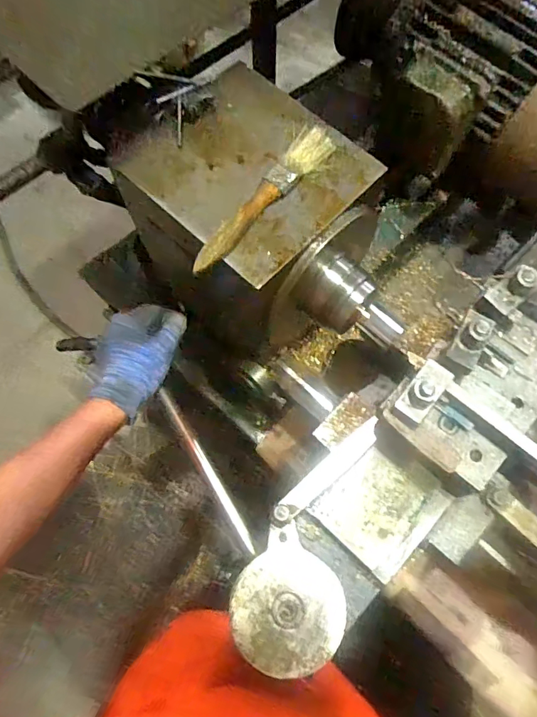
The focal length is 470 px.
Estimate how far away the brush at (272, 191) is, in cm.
36.5
